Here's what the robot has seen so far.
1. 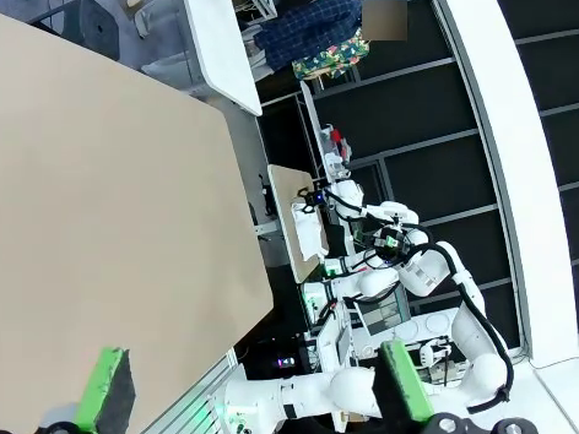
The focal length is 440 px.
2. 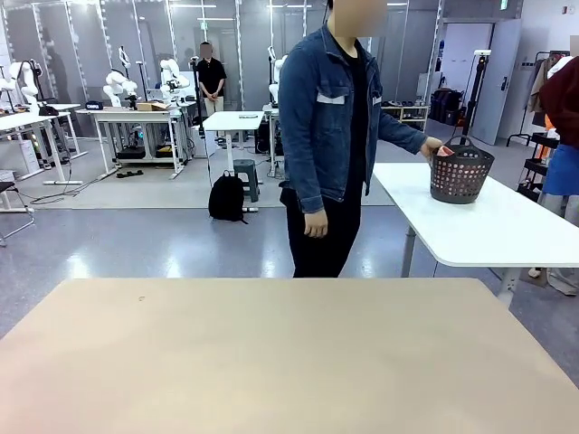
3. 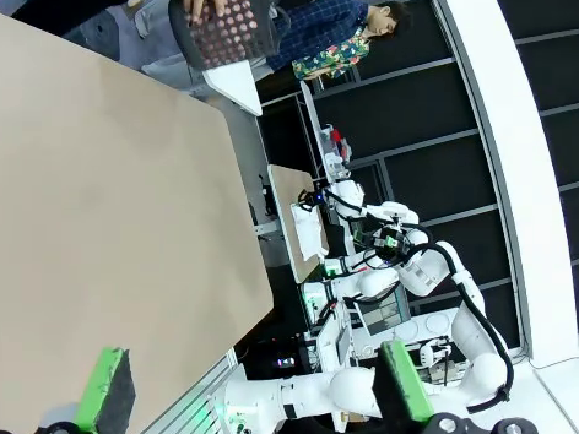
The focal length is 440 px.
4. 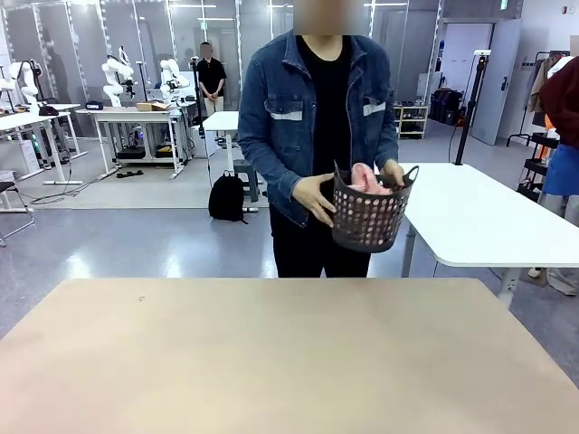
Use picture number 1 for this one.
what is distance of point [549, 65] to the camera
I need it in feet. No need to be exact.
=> About 12 ft.
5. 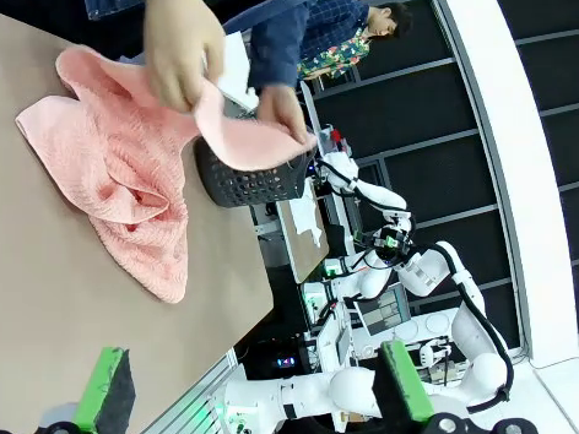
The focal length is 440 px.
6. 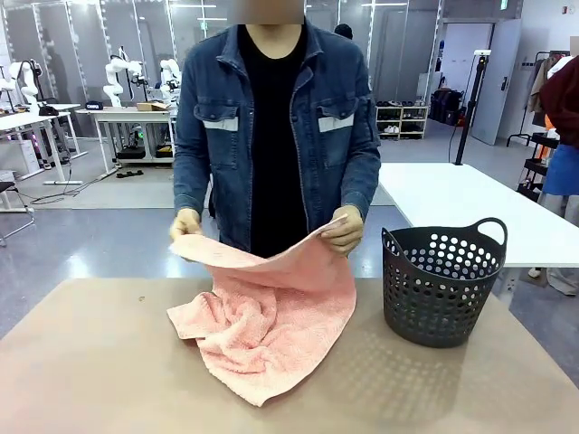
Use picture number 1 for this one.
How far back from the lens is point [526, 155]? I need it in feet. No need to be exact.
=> About 12 ft.
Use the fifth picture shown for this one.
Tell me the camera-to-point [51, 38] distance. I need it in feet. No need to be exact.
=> About 2 ft.
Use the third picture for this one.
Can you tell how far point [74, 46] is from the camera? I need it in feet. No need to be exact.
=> About 2 ft.
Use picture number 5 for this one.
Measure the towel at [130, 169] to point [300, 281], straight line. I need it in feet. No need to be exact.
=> About 5 ft.
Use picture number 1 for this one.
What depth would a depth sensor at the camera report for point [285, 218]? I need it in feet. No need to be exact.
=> About 7 ft.
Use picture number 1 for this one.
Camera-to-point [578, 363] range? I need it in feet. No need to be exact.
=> About 11 ft.
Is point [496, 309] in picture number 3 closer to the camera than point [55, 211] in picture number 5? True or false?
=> False.
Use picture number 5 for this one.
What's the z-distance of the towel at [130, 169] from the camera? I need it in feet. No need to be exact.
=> About 2 ft.
